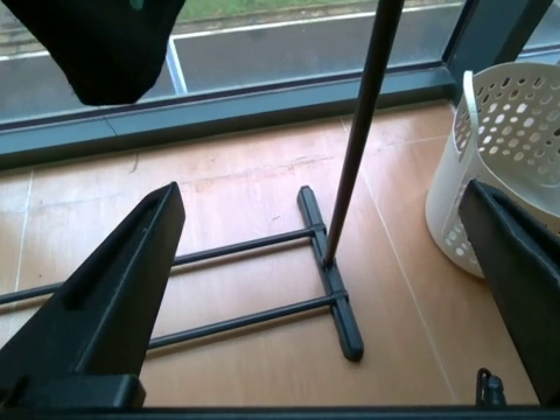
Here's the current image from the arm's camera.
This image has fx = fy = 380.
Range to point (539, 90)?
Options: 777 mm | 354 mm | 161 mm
777 mm

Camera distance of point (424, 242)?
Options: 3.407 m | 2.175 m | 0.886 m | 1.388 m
0.886 m

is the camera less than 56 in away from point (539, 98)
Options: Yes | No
Yes

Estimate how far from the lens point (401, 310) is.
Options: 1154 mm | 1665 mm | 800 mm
800 mm

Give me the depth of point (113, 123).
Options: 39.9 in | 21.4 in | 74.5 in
39.9 in

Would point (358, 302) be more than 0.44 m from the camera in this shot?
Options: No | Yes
Yes

